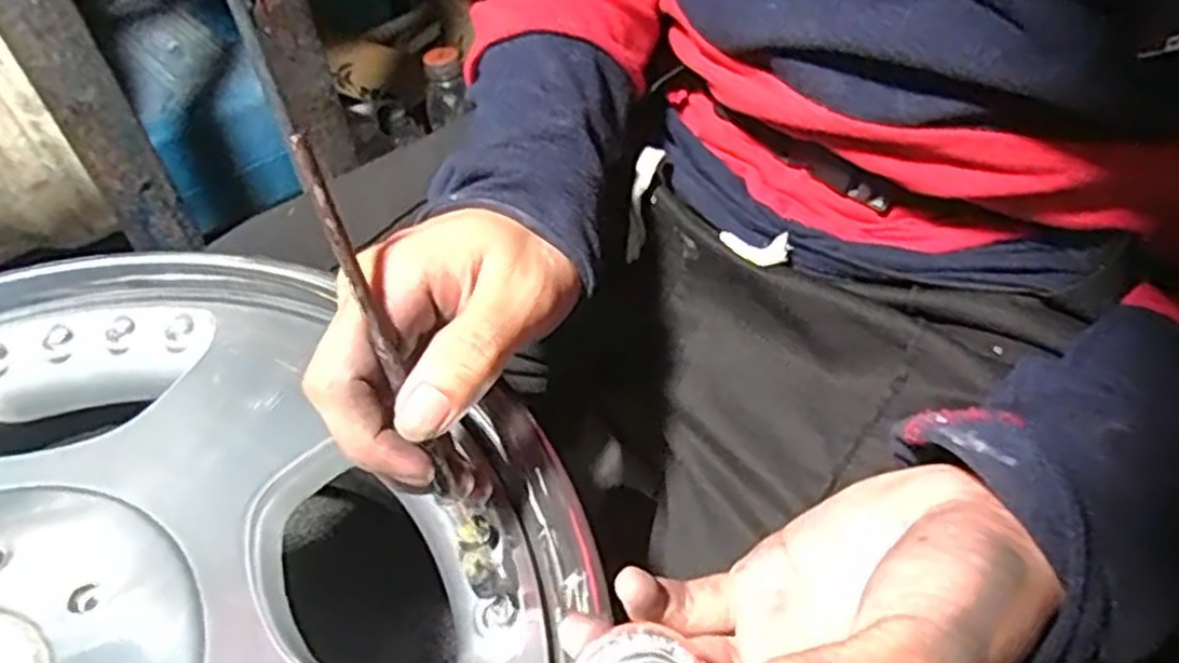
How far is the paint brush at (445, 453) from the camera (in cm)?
26.1
